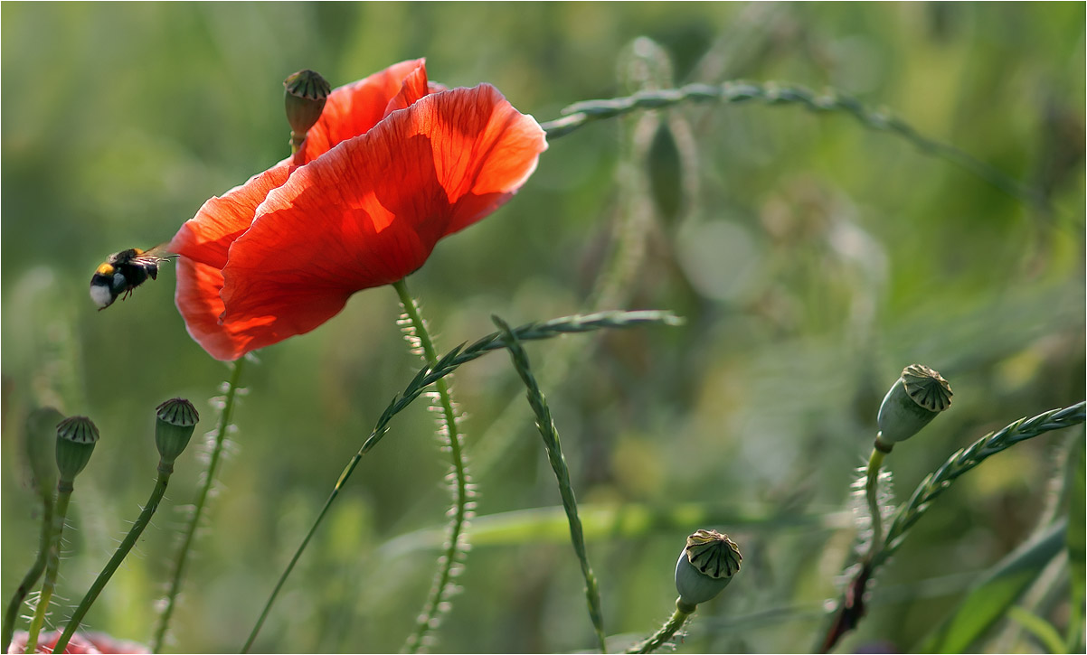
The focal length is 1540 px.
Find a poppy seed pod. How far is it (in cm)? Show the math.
Pixel: (911, 404)
Opposite edges: (876, 446), (938, 372)
Span in pixels = √((938 - 876)² + (446 - 372)²) = 97 px
Physical span ≈ 1.7 cm
Depth = focal length · physical span / span in pixels = 1540 · 1.7 / 97 = 27.0 cm
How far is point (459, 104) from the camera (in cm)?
29.1
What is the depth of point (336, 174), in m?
0.283
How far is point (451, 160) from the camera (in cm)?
29.7
